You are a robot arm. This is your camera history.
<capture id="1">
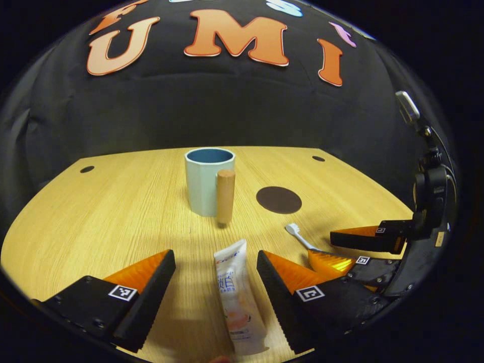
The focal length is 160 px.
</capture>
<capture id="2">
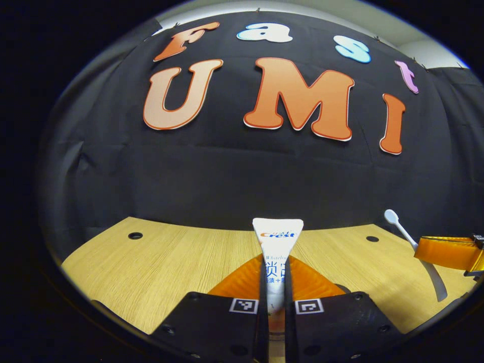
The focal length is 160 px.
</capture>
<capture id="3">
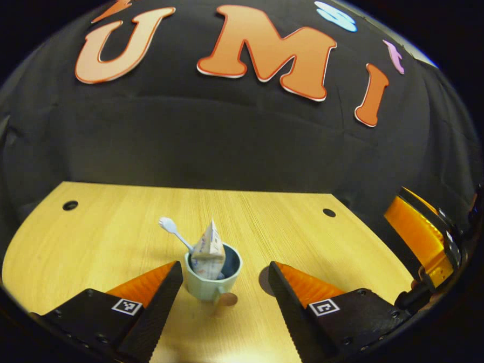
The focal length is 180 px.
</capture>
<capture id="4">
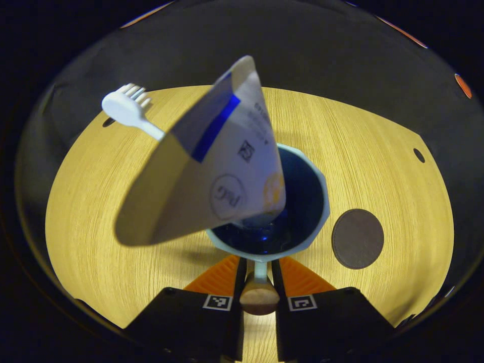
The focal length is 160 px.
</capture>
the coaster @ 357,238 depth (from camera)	9.4 inches.
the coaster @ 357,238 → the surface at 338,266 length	2.9 inches.
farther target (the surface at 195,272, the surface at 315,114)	The surface at 315,114.
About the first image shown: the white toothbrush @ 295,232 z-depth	9.3 inches.
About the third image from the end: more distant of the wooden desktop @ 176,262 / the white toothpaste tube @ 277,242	The wooden desktop.
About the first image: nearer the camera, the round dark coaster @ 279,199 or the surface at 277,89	The round dark coaster @ 279,199.
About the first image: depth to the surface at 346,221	10.9 inches.
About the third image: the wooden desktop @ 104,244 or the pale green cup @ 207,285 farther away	The wooden desktop.
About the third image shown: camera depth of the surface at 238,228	16.8 inches.
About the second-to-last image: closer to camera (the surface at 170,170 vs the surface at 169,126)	The surface at 169,126.
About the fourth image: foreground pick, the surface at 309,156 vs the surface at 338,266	The surface at 338,266.
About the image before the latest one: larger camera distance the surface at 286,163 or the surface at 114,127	The surface at 286,163.
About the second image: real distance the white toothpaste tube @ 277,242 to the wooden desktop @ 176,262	13.7 inches.
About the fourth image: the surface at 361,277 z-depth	7.9 inches.
